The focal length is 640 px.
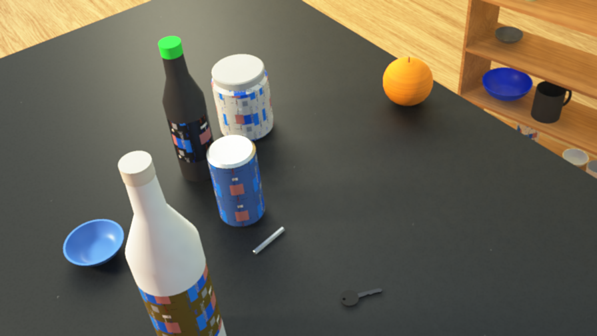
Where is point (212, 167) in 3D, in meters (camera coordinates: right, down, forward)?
(-0.113, -0.001, 0.843)

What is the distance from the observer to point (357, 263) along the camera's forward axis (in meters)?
0.853

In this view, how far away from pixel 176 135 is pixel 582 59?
1.546 m

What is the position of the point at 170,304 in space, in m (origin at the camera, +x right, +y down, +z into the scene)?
(-0.132, 0.140, 0.661)

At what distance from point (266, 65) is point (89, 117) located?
33.4 centimetres

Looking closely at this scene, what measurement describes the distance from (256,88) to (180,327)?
42.2 centimetres

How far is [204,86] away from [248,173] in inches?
14.84

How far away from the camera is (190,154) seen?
953 mm

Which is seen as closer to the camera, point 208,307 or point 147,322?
point 208,307

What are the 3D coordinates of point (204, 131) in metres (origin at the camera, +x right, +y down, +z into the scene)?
(-0.138, -0.053, 0.938)

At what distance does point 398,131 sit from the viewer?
1.043 meters

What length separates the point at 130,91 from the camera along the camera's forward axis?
118.2 cm

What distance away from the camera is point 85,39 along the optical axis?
1.331 metres

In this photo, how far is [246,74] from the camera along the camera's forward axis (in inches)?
38.79

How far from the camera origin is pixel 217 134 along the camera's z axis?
3.516 ft

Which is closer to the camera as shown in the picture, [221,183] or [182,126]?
[221,183]

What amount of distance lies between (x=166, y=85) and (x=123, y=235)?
21.7cm

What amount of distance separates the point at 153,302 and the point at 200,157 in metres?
0.335

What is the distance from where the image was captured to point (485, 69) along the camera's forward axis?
2303 mm

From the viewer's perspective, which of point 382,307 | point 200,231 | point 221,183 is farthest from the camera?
point 200,231

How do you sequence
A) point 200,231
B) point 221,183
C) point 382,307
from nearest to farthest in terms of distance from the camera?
1. point 382,307
2. point 221,183
3. point 200,231

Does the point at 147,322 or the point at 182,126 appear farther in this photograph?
the point at 182,126

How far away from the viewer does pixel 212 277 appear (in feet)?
2.799
